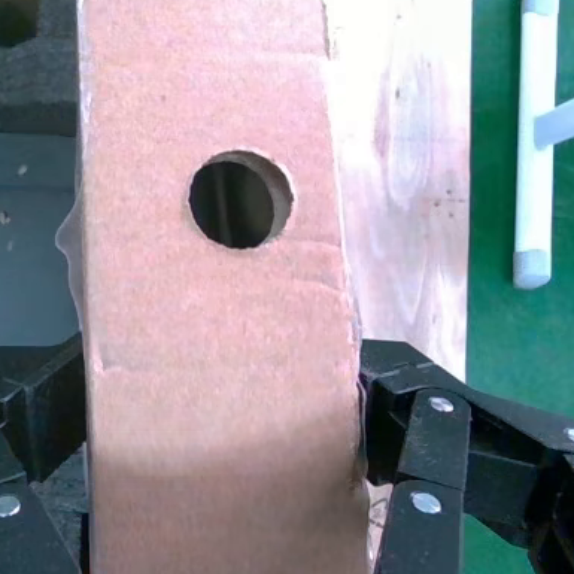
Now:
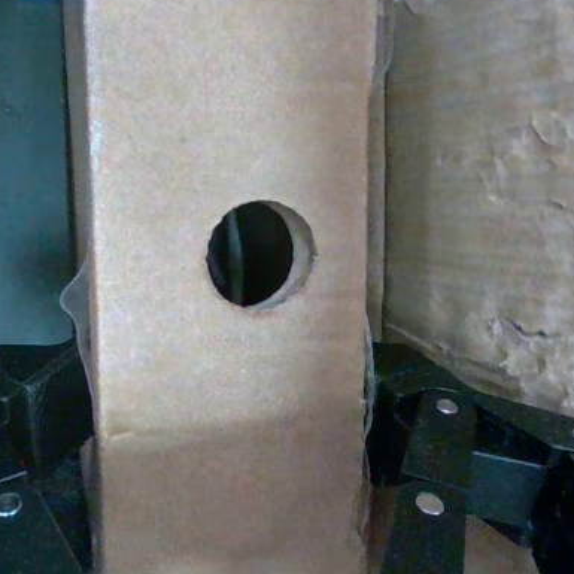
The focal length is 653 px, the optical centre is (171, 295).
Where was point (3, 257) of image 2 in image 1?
[62, 308]
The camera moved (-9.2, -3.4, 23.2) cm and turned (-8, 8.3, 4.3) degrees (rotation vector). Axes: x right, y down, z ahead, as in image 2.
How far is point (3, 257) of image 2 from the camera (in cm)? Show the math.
Same point in image 1: (62, 308)
Lens distortion: small
Without the rotation = (62, 308) rotated by (8, -8.3, -4.3) degrees = (-42, 227)
Parallax in x = -42 - 3 = -45 px
Pixels from centre = -42 - 171 = -213 px
Depth = (focal length · move right - pixels from centre · move ahead) / parallax = (653 · (-9.2) - (-213) · 23.2) / (-45) = (-6007.6 - (-4941.6)) / (-45) = -1066 / (-45) = 23.7 cm
